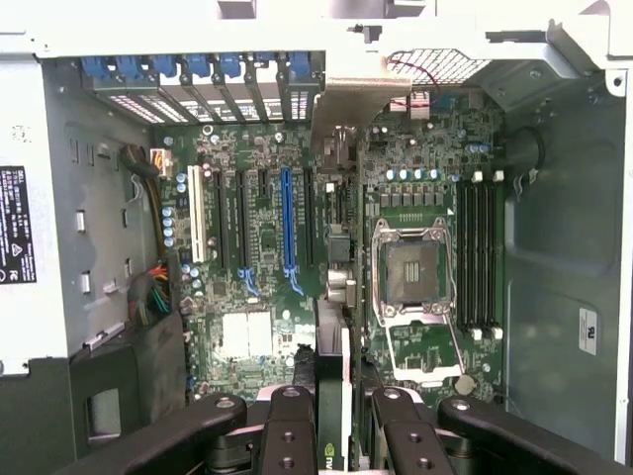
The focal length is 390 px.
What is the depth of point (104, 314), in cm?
26.2
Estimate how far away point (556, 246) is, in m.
0.298
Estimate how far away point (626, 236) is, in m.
0.225
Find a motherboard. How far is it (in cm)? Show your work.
Location: (262, 220)
Opposite edges: (180, 273), (501, 244)
Size in the image = sqrt((501 - 180)**2 + (273 - 244)**2) = 322 px
Actual size ~ 30.4 cm
Distance = focal length * actual size / size in the image = 390 * 30.4 / 322 = 36.8 cm
